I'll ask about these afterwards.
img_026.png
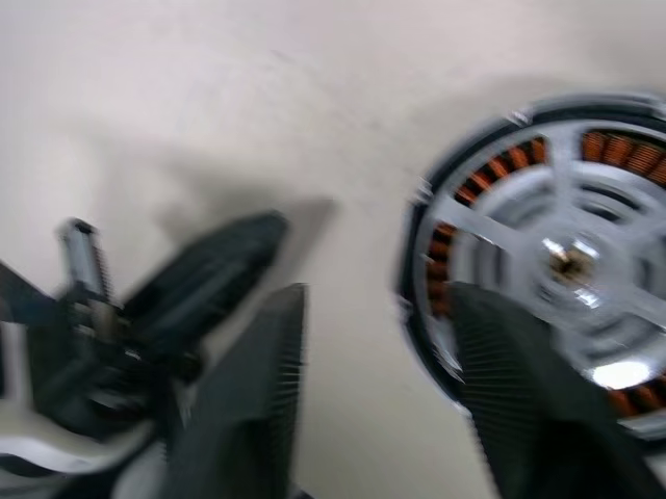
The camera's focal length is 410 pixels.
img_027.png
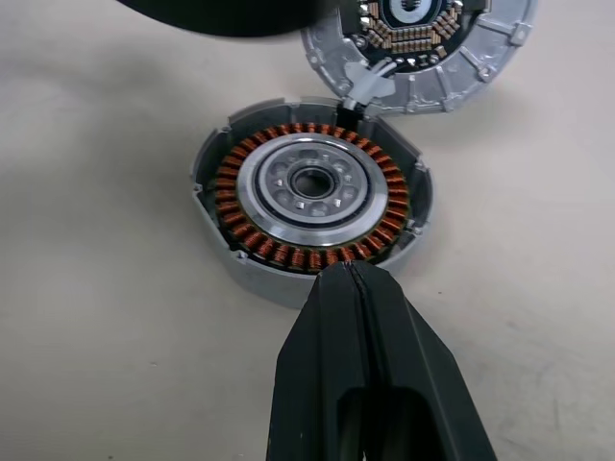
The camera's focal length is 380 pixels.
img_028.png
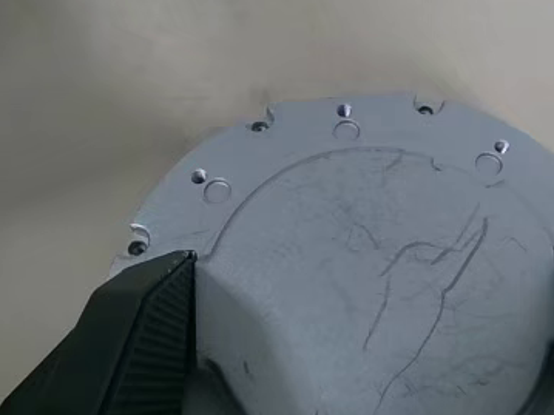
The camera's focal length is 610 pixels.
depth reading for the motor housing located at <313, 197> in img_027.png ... 0.147 metres
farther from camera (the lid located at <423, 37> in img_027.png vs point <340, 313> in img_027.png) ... the lid located at <423, 37> in img_027.png
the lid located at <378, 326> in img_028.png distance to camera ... 0.089 metres
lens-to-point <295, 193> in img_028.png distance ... 0.100 metres
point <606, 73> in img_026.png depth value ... 0.105 metres
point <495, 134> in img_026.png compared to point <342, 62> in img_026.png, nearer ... point <495, 134> in img_026.png
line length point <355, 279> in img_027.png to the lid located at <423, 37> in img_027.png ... 0.125 metres
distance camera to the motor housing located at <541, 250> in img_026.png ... 0.118 metres
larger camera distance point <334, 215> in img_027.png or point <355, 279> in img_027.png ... point <334, 215> in img_027.png
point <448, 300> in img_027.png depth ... 0.151 metres
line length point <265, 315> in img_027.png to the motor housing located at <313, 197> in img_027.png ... 0.048 metres
